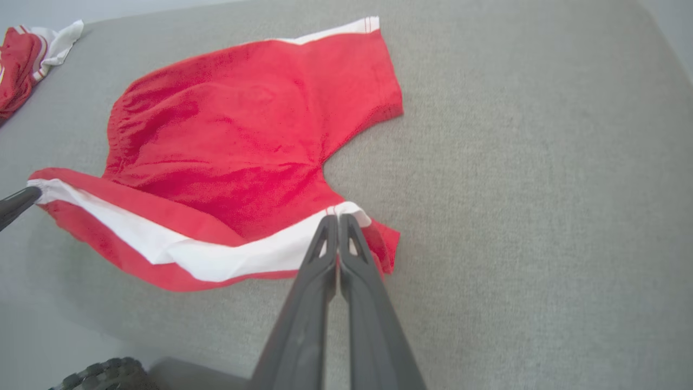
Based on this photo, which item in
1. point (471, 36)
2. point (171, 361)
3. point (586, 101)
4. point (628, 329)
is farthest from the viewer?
point (471, 36)

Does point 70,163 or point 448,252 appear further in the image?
point 70,163

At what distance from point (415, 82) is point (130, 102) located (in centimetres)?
31.6

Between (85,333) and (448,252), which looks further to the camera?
(85,333)

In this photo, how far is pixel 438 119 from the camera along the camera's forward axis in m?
0.25

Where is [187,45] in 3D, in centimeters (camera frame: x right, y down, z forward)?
(-22.5, -23.8, 35.8)

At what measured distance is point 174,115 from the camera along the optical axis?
11.32 inches

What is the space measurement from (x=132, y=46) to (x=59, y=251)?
12.54 inches

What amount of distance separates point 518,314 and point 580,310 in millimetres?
44

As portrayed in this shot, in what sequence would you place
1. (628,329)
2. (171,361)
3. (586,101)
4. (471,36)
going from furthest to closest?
(471,36)
(586,101)
(171,361)
(628,329)

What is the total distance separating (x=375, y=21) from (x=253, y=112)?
184 millimetres

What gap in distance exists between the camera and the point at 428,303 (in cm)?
20.5

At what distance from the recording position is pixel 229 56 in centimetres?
28.3

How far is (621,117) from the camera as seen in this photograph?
0.23m

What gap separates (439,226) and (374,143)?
0.10m

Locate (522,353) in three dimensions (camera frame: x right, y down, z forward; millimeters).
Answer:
(126, 100, 186)

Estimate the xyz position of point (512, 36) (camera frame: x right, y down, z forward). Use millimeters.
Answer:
(185, -202, 287)

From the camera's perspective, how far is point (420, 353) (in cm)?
19.5

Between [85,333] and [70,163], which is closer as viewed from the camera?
[85,333]

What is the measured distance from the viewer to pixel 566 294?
19.3cm

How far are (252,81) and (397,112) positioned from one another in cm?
15.8

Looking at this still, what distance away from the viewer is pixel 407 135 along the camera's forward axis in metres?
0.25

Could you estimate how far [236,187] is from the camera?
0.25m
